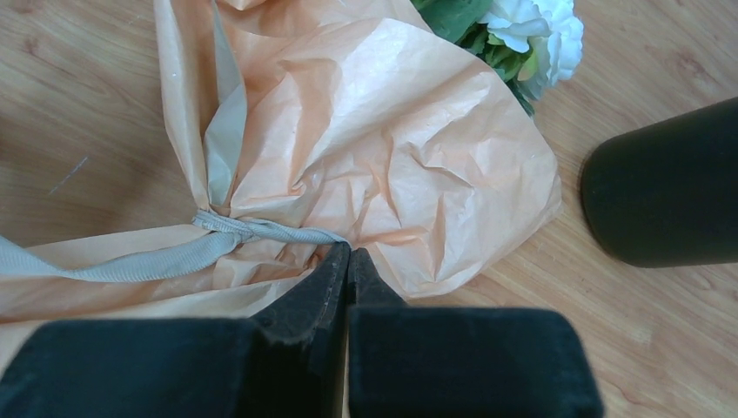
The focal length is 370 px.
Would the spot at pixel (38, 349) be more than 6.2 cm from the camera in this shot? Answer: No.
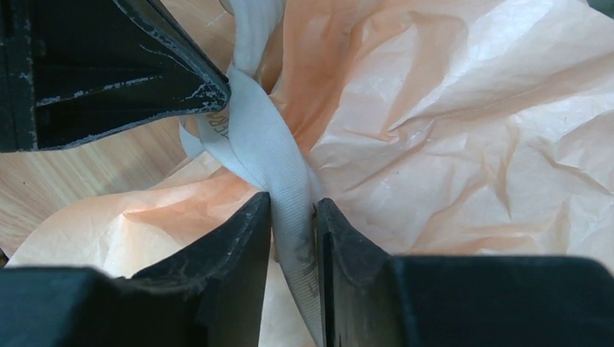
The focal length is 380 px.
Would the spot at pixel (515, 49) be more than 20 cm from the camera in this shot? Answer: No.
